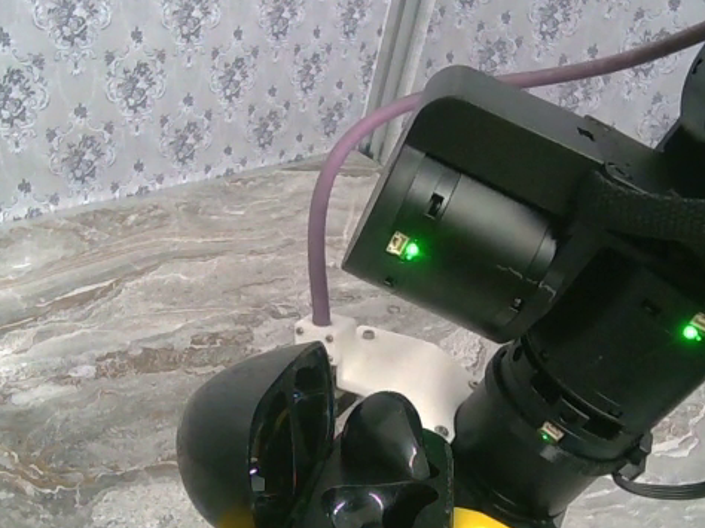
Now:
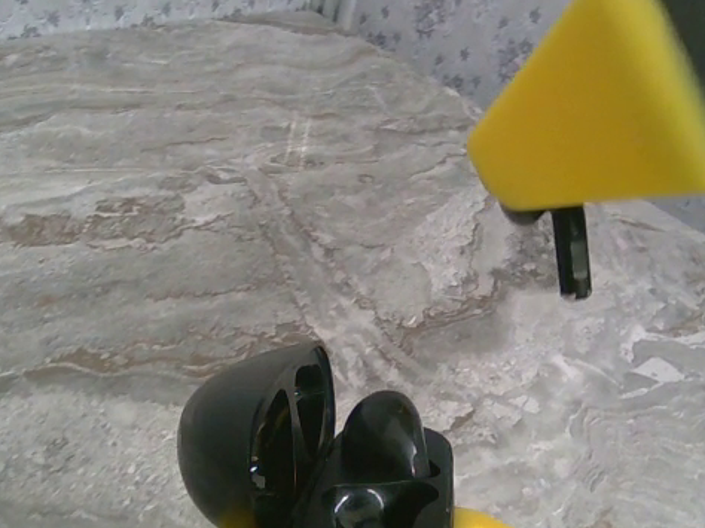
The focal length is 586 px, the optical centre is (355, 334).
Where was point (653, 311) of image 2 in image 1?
hidden
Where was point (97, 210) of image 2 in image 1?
[191, 343]
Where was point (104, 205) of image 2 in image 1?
[196, 339]
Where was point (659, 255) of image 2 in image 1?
hidden
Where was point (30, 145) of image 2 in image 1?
[145, 291]
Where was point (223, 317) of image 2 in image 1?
hidden
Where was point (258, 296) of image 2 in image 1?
hidden
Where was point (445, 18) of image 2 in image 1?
hidden
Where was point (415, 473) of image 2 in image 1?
on the gripper
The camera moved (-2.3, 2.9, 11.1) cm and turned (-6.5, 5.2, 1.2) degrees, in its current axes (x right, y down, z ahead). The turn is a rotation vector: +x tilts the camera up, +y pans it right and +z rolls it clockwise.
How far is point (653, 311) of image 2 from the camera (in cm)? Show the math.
Same point in image 1: hidden, so can't triangulate
Estimated depth ≈ 40.3 cm
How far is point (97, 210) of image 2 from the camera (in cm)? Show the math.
Same point in image 1: (191, 343)
Lens distortion: small
Corrected for the turn = (191, 343) rotated by (6.5, -5.2, -1.2) degrees = (131, 280)
Parallax in y = 280 - 210 = 70 px
Pixels from centre = 280 - 334 = -54 px
Depth = (focal length × move down - pixels from centre × move ahead) / parallax = (586 × 2.9 - (-54) × 11.1) / 70 = (1699.4 - (-599.4)) / 70 = 2298.8 / 70 = 32.8 cm
